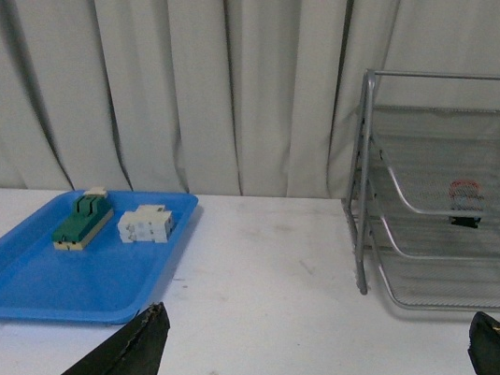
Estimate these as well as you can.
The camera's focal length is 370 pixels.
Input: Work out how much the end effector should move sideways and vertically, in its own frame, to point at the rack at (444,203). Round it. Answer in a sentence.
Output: The gripper should go 17 centimeters right and 10 centimeters down.
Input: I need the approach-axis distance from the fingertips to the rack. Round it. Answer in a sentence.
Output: The rack is 27 centimeters ahead.
